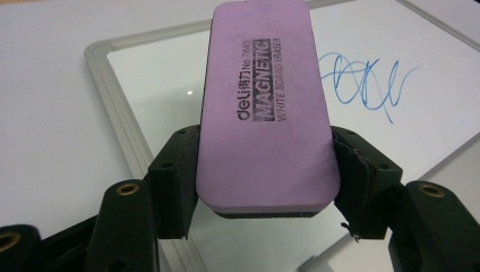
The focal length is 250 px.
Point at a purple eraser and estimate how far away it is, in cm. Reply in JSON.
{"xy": [267, 170], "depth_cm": 8.4}
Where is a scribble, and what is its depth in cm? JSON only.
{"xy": [350, 74], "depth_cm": 25.8}
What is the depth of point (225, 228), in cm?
15.5
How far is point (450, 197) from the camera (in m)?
0.06
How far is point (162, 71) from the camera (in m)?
0.22
